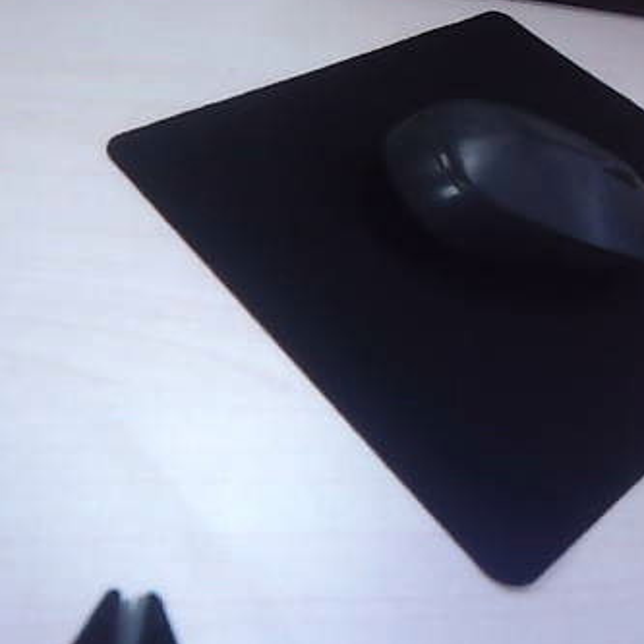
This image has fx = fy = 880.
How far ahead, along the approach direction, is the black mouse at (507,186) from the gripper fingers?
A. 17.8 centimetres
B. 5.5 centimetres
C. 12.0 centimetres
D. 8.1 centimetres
A.
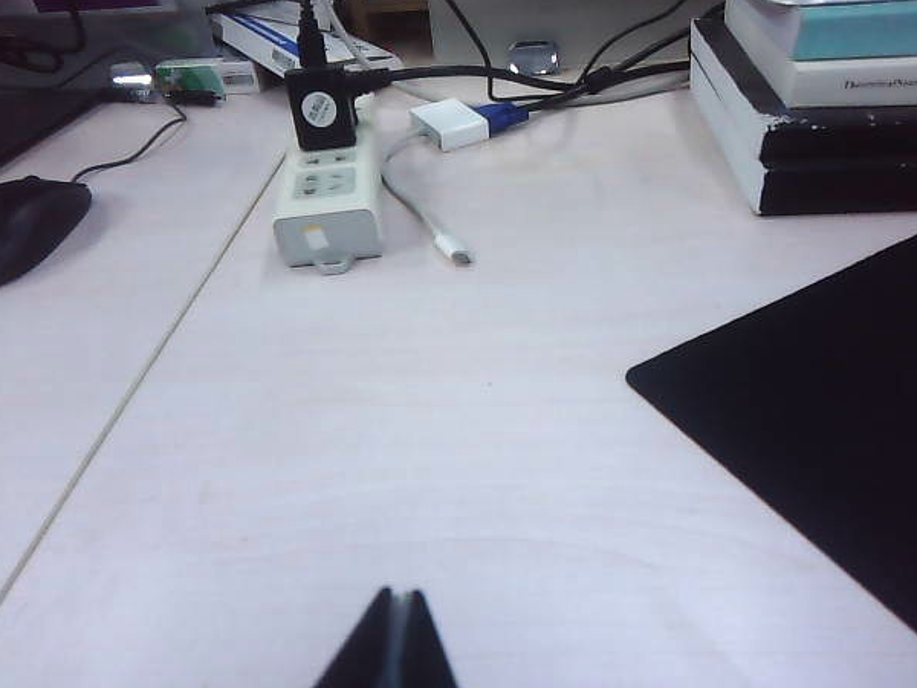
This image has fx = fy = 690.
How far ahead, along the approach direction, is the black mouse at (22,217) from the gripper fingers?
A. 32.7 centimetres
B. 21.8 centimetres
A.
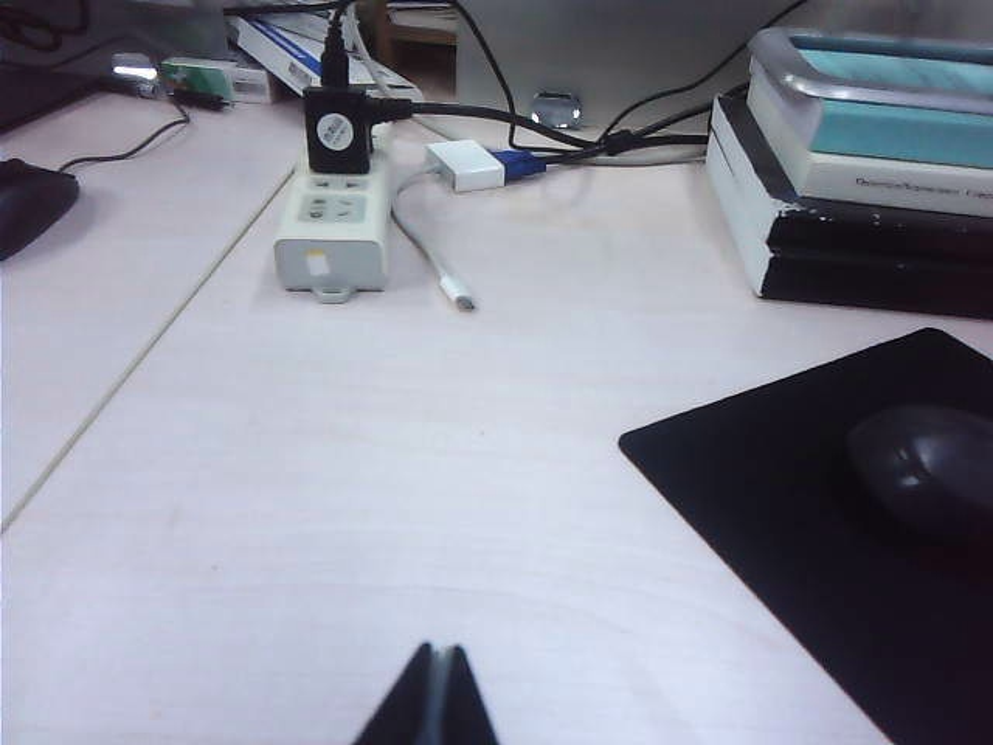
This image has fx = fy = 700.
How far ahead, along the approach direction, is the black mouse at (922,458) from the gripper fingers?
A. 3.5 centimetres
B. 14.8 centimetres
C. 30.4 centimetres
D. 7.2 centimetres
B.
